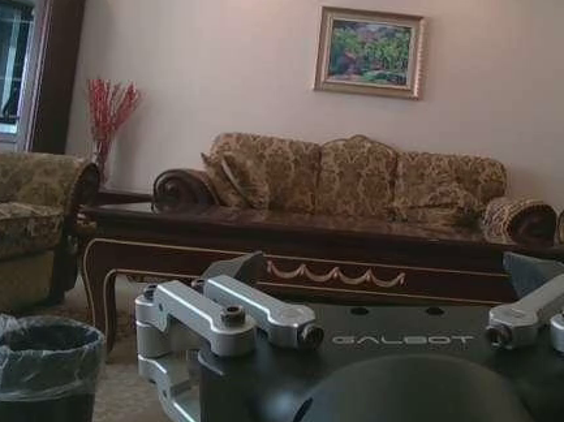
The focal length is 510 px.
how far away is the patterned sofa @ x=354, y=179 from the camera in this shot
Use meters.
3.379 meters
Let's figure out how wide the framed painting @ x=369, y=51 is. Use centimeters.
76.5 centimeters
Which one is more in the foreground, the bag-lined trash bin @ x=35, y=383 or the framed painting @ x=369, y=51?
the bag-lined trash bin
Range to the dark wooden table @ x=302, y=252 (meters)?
1.638 meters
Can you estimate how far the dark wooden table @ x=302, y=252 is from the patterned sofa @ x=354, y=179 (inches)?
69.0 inches
